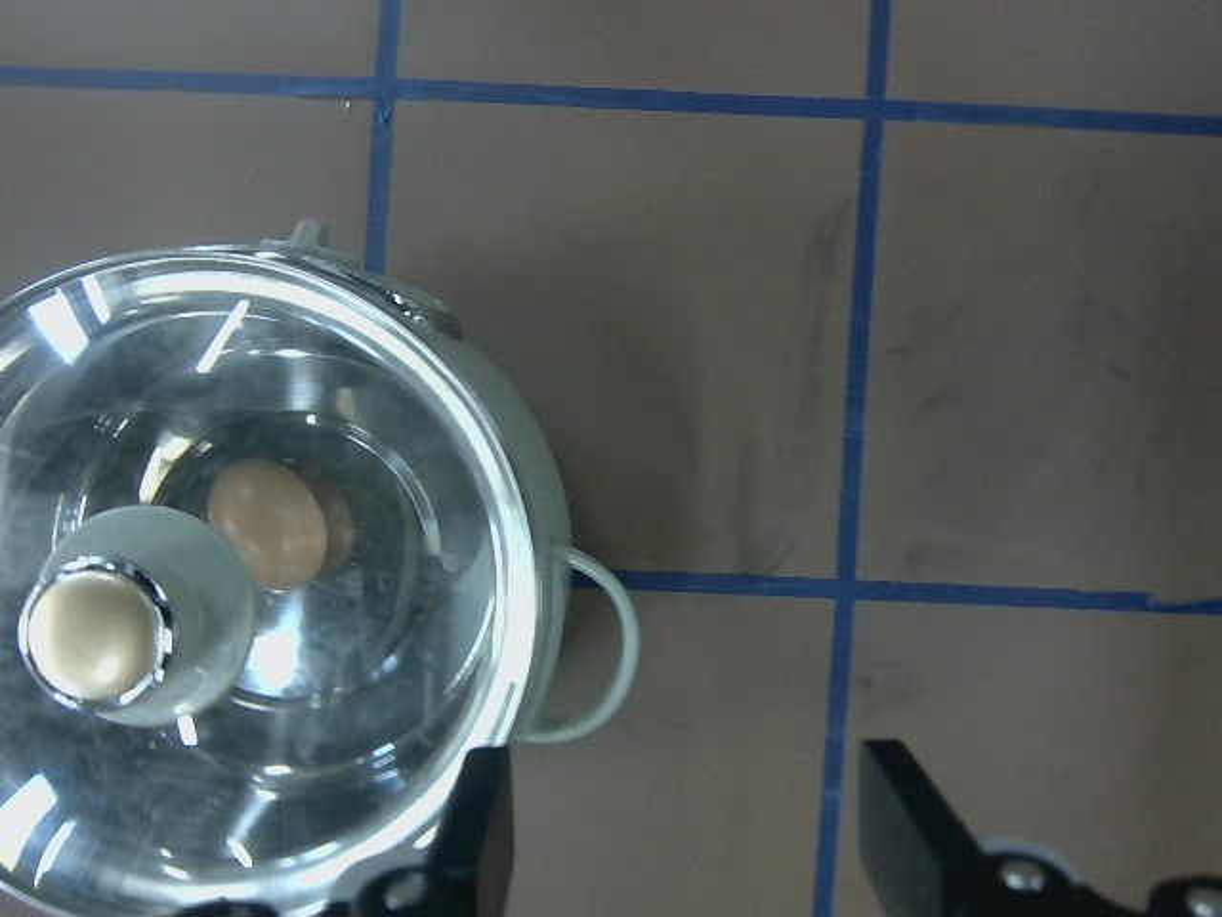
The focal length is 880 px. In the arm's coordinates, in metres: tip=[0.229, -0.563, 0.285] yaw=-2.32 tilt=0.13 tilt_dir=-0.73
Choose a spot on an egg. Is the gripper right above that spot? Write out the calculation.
Egg: at (264, 511)
Spot straight below the gripper: (644, 597)
Error right in the picture ≈ -0.157 m
Error up in the picture ≈ 0.047 m
Picture right, in the arm's axes = (cos(yaw), sin(yaw)) = (cos(-2.32), sin(-2.32)) = (-0.681, -0.732)
Picture up, in the arm's axes = (-sin(yaw), cos(yaw)) = (0.732, -0.681)
Move = error right * picture right + error up * picture up = -0.157 * (-0.681, -0.732) + 0.047 * (0.732, -0.681) = (0.141, 0.083) m
Goal = tip + move = (0.229, -0.563) + (0.141, 0.083) = (0.370, -0.480) m
Length of the move = sqrt(0.141^2 + 0.083^2) = 0.164 m
Lined up (within 0.02 m)? 0.164 >= 0.02, so no
